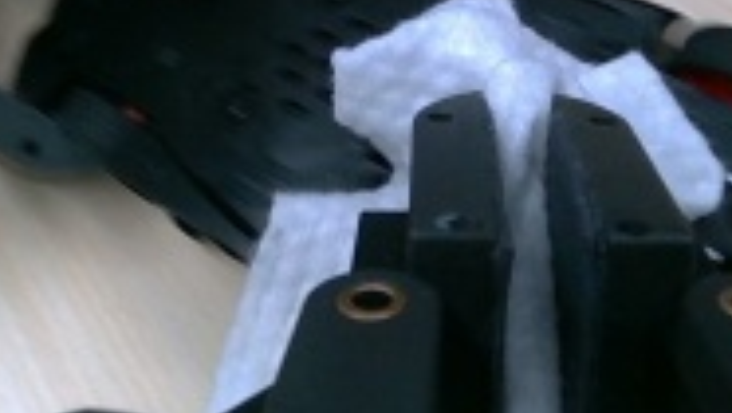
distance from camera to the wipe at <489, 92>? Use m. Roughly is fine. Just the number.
0.09
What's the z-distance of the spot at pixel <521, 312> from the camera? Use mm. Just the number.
89
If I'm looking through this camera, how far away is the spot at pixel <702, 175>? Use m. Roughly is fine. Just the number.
0.09
